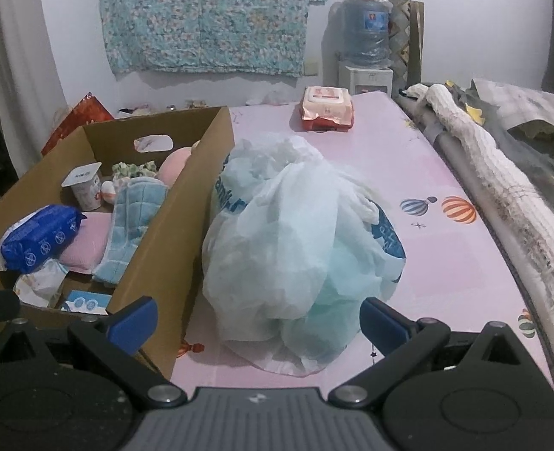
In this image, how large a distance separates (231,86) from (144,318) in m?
1.931

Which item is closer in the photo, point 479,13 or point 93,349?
point 93,349

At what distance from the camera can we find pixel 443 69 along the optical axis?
5.482 ft

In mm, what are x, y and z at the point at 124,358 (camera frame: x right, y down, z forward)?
(-37, 32, 67)

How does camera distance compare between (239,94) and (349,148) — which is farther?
(239,94)

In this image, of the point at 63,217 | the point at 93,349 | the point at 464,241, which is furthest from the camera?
the point at 464,241

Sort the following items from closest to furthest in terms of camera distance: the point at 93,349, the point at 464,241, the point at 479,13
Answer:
the point at 93,349
the point at 464,241
the point at 479,13

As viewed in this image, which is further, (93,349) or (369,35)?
(369,35)

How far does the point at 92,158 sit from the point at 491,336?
0.581 m

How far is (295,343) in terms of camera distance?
0.249 meters

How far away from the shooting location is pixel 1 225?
28.7 cm

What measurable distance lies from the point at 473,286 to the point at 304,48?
175.8 centimetres

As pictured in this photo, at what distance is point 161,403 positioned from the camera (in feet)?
0.172

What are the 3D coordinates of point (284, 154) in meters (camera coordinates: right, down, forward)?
(0.008, -0.071, 0.314)

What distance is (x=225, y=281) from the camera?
0.760ft

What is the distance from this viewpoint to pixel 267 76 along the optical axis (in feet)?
5.858

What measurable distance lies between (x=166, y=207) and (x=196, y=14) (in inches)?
70.59

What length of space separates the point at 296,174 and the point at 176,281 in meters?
0.137

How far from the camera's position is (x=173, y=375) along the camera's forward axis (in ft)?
0.834

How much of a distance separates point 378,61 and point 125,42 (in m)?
1.498

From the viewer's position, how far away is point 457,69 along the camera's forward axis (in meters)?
1.668

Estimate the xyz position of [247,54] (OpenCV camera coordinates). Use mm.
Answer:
(-161, -1009, 1685)

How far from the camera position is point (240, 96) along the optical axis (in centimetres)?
185.2
